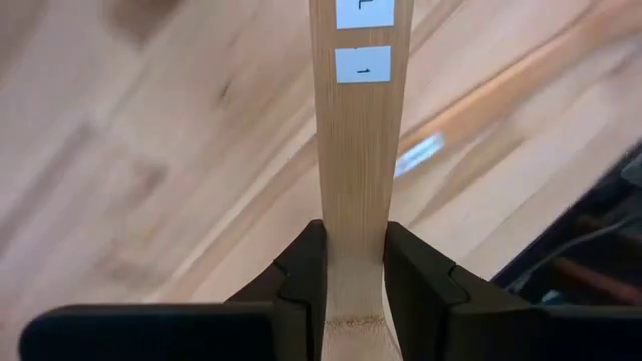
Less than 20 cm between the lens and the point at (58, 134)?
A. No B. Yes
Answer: B
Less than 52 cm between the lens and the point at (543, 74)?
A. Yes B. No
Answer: A
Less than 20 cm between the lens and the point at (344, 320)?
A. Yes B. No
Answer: A
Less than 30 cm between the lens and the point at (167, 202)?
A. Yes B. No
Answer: A
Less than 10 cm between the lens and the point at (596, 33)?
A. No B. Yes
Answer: A
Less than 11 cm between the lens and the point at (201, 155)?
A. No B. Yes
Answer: A
